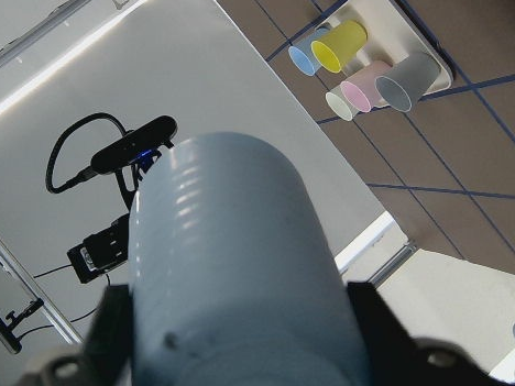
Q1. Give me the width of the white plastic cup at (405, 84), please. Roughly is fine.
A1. I'd say 64 mm.

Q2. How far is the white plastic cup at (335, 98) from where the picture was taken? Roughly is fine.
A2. Depth: 1067 mm.

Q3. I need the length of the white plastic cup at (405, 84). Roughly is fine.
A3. Looks like 103 mm.

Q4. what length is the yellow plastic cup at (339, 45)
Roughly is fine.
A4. Best guess, 99 mm.

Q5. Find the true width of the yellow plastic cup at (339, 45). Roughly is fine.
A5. 65 mm wide.

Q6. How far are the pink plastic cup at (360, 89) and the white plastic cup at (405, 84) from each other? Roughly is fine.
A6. Roughly 130 mm.

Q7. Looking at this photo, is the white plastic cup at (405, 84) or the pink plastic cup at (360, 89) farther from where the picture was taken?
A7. I think the pink plastic cup.

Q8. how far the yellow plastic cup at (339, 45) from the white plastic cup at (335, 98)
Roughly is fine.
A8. Straight line: 153 mm.

